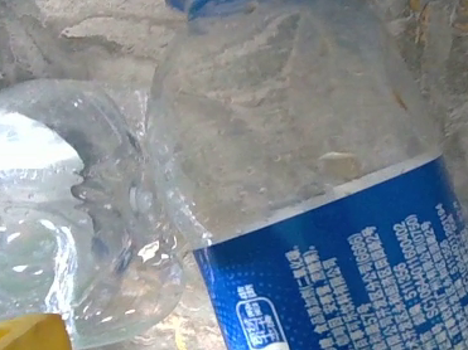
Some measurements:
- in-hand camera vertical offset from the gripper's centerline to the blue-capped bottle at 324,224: 2.7 centimeters up
